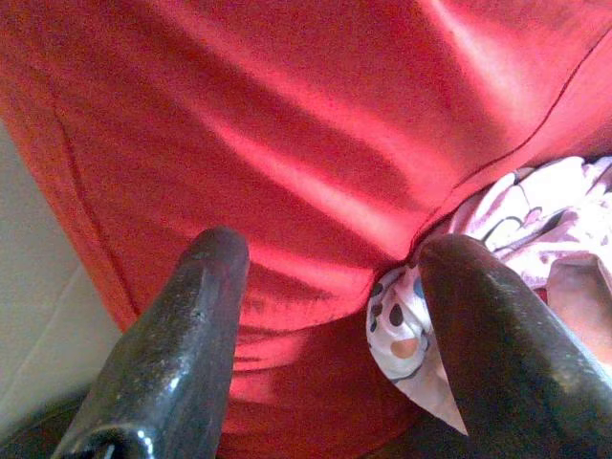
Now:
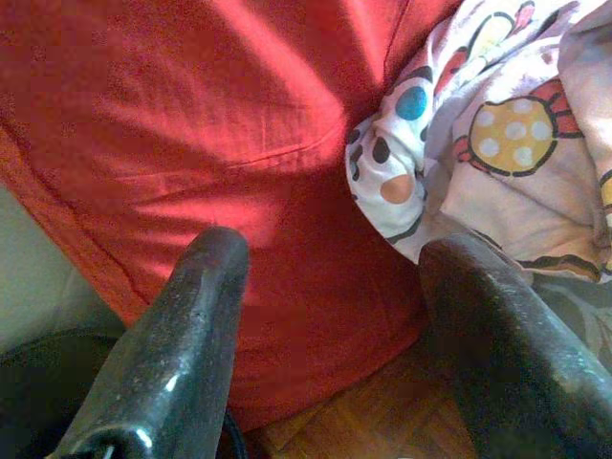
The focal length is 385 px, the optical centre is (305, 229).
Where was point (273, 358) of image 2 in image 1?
[278, 439]
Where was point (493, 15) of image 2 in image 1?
[506, 219]
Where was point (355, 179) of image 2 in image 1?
[372, 329]
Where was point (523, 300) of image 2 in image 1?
on the gripper
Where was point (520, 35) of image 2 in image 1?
[527, 229]
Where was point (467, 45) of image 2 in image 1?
[481, 239]
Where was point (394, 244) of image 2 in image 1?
[395, 383]
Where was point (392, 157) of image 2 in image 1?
[404, 324]
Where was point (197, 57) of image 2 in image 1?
[273, 292]
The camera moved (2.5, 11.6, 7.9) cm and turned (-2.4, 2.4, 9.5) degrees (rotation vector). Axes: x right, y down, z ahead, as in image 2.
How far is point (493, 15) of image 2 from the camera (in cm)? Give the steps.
Same point in image 1: (506, 219)
Lens distortion: small
Corrected for the turn = (506, 219) rotated by (2.4, -2.4, -9.5) degrees = (481, 172)
Shift in y = 172 - 15 = 157 px
Pixels from centre = 172 - 229 = -57 px
Depth = (focal length * move down - pixels from centre * move ahead) / shift = (385 * 11.6 - (-57) * 7.9) / 157 = (4466 - (-450.3)) / 157 = 4916.3 / 157 = 31.3 cm
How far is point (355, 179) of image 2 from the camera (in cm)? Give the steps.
Same point in image 1: (372, 329)
Lens distortion: small
Corrected for the turn = (372, 329) rotated by (2.4, -2.4, -9.5) degrees = (369, 301)
Shift in y = 301 - 179 = 122 px
Pixels from centre = 301 - 229 = 72 px
Depth = (focal length * move down - pixels from centre * move ahead) / shift = (385 * 11.6 - 72 * 7.9) / 122 = (4466 - 568.8) / 122 = 3897.2 / 122 = 31.9 cm
